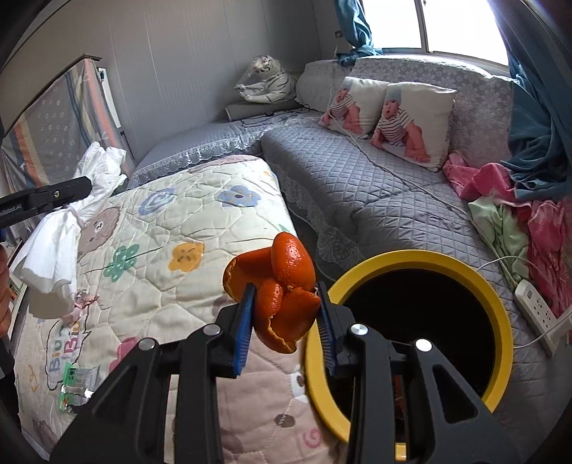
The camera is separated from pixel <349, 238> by 610 mm.
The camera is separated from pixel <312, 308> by 99 mm.
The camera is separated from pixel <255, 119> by 1677 mm.
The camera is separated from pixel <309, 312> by 98 mm.
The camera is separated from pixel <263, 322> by 94 mm.
